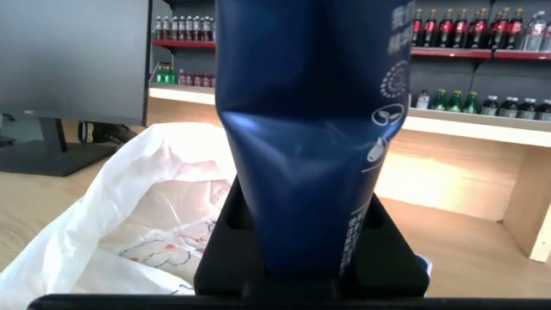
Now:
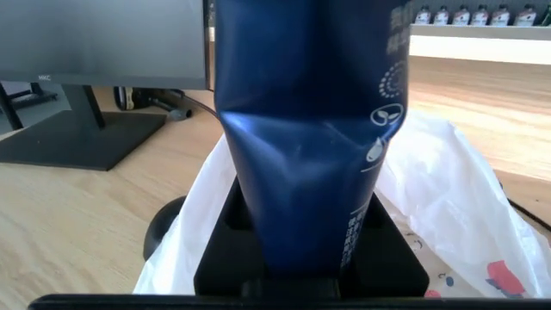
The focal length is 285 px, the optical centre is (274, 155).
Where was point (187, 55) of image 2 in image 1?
[130, 102]
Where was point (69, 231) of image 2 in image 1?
[29, 204]
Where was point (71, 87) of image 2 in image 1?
[45, 119]
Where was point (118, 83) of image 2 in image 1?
[81, 118]
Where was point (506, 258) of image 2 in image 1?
hidden
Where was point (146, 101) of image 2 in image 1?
[103, 137]
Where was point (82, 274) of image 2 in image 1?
[34, 222]
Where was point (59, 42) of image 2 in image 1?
[44, 90]
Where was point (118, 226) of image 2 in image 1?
[64, 203]
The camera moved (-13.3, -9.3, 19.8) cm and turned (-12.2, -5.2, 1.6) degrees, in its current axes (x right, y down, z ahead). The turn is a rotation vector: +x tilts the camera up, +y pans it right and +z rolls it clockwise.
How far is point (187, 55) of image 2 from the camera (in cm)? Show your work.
Same point in image 1: (130, 102)
Lens distortion: small
Corrected for the turn = (130, 102) rotated by (12.2, 5.2, -1.6) degrees = (151, 43)
Disparity in x = 151 - 187 = -36 px
Pixels from centre = 151 - 274 = -123 px
Depth = (focal length × move right - pixels from centre × move ahead) / disparity = (285 × (-13.3) - (-123) × 19.8) / (-36) = (-3790.5 - (-2435.4)) / (-36) = -1355.1 / (-36) = 37.6 cm
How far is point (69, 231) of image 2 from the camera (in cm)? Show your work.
Same point in image 1: (29, 204)
Lens distortion: small
Corrected for the turn = (29, 204) rotated by (12.2, 5.2, -1.6) degrees = (75, 147)
Disparity in y = 147 - 231 = -84 px
Pixels from centre = 147 - 155 = -8 px
Depth = (focal length × move down - pixels from centre × move ahead) / disparity = (285 × (-9.3) - (-8) × 19.8) / (-84) = (-2650.5 - (-158.4)) / (-84) = -2492.1 / (-84) = 29.7 cm
